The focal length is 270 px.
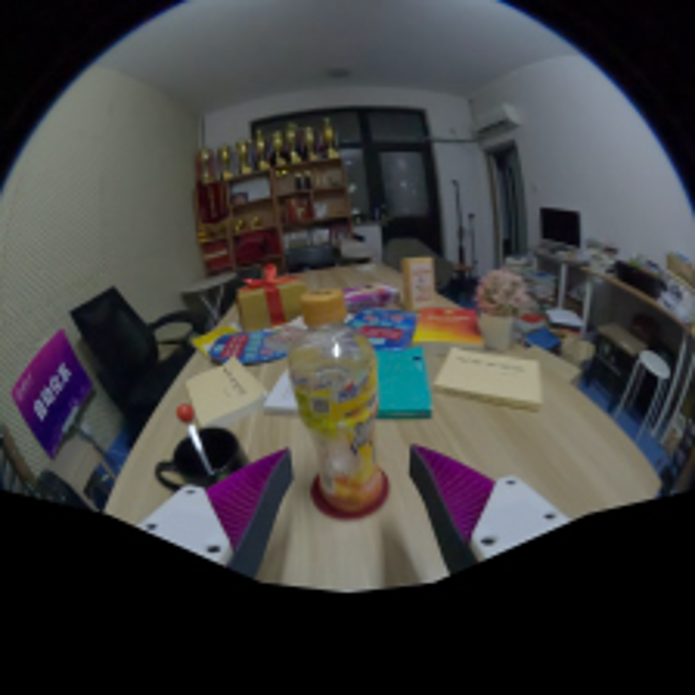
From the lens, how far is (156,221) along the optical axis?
70.60 inches

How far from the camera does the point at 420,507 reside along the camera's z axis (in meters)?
0.247

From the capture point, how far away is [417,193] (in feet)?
9.986

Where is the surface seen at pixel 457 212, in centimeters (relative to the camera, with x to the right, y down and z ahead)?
(148.7, -181.4, 314.8)

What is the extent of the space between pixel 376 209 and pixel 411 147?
1.047 m

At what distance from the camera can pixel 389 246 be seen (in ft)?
8.598

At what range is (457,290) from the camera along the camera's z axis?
3.297 m

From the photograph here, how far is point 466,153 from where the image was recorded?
277.7cm

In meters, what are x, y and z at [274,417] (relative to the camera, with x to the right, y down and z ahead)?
(-0.119, 0.115, 0.421)

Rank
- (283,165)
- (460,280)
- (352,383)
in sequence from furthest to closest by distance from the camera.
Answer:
1. (460,280)
2. (283,165)
3. (352,383)

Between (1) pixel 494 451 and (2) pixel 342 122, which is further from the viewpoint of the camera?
(2) pixel 342 122

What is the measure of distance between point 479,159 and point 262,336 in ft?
13.039

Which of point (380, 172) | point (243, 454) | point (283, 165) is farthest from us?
point (380, 172)

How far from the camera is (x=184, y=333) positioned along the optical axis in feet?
6.803

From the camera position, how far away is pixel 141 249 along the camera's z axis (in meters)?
1.625

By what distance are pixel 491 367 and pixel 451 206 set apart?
3473 mm

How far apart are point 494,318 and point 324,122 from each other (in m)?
3.359

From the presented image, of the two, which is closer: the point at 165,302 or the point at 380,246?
the point at 165,302

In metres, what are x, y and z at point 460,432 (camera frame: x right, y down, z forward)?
(0.156, 0.119, 0.339)

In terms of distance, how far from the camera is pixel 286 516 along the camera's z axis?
253 millimetres

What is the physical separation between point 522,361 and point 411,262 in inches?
17.06

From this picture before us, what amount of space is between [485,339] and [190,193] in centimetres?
328.4

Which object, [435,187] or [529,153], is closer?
[529,153]
